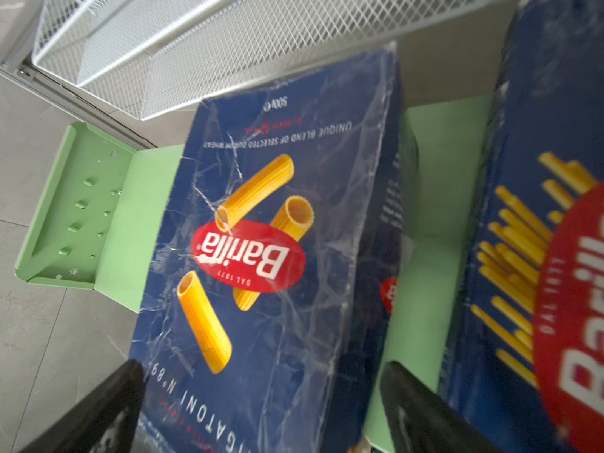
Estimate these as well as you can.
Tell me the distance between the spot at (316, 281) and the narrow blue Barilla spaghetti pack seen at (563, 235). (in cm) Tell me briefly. My estimate is 8.8 cm.
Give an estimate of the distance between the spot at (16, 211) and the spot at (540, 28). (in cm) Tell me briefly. About 80.8 cm apart.
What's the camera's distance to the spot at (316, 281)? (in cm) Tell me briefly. Roughly 10.6 cm from the viewpoint.
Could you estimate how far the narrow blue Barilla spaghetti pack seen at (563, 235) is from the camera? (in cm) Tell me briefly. Depth: 10.5 cm.
